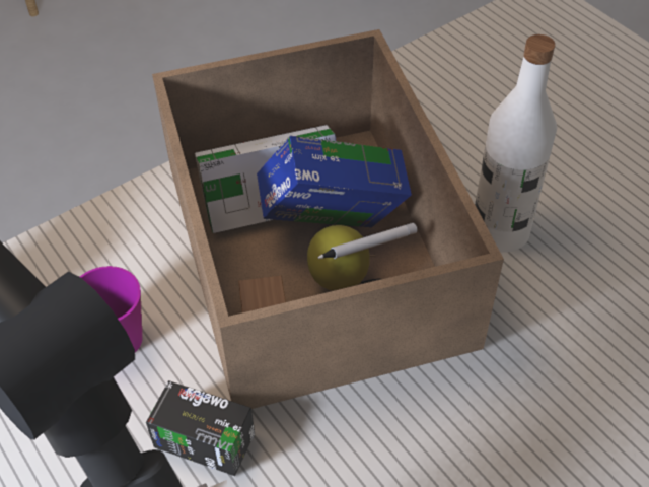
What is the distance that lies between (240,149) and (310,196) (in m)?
0.13

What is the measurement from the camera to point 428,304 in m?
0.97

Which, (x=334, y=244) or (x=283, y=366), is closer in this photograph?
(x=283, y=366)

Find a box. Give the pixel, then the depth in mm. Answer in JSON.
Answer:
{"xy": [201, 427], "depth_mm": 952}

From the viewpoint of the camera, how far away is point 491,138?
105.6 centimetres

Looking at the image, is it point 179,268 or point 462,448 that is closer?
point 462,448

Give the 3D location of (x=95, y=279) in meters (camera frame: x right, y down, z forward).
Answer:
(-0.264, 0.042, 1.053)

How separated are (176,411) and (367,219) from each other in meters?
0.36

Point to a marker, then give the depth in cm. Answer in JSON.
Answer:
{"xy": [370, 241], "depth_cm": 106.3}

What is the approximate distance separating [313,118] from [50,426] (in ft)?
2.34

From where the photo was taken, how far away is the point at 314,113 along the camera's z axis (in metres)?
1.26

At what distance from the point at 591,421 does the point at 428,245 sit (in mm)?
292

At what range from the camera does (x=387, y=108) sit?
120.1 cm

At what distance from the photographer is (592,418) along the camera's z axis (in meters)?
1.02

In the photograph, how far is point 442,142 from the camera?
1302 millimetres

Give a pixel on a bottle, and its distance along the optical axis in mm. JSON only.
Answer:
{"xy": [518, 151], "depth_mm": 1037}

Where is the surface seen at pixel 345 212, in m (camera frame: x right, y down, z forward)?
(0.026, -0.038, 1.134)

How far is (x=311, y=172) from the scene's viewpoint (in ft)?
3.47

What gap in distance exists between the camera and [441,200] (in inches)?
42.13
